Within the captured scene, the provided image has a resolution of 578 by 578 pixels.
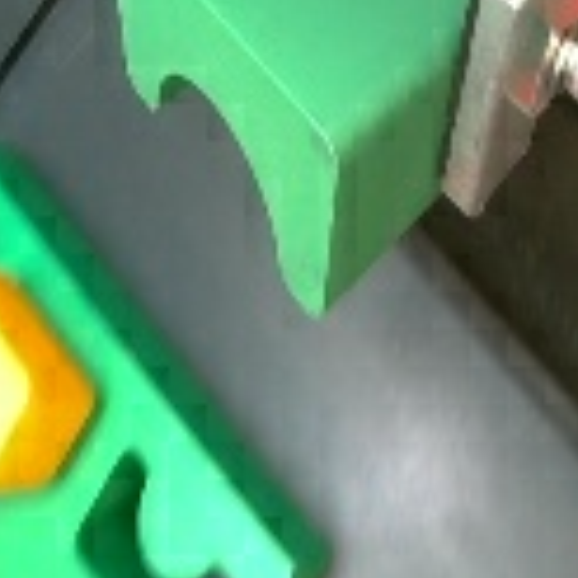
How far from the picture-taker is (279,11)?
0.120 meters

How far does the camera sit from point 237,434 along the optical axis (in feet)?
1.092

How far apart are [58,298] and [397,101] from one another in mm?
232

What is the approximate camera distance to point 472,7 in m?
0.114

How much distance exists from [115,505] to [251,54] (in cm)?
23.0

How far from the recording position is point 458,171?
5.29 inches

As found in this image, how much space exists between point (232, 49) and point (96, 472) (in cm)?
20.8

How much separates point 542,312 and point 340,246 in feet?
0.630

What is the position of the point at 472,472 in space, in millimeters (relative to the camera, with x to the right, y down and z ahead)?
(74, 55, 301)

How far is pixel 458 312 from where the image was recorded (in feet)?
1.015

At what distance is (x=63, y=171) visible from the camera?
383mm

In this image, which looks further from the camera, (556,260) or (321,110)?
(556,260)

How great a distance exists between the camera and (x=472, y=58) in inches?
4.64

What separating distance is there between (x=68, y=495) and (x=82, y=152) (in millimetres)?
140

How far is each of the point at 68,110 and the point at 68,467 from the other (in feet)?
0.500

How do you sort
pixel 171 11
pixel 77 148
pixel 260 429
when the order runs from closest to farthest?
pixel 171 11
pixel 260 429
pixel 77 148

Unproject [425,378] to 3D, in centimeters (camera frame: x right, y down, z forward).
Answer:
(5.7, 2.7, 31.1)

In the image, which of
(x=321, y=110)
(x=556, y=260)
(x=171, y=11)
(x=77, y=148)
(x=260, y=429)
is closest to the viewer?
(x=321, y=110)

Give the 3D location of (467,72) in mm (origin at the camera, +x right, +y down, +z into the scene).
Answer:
(30, -27, 120)

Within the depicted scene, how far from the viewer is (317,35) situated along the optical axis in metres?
0.117

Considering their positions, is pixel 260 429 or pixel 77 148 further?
pixel 77 148

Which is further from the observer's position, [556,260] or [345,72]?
[556,260]

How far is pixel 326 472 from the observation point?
0.320 m
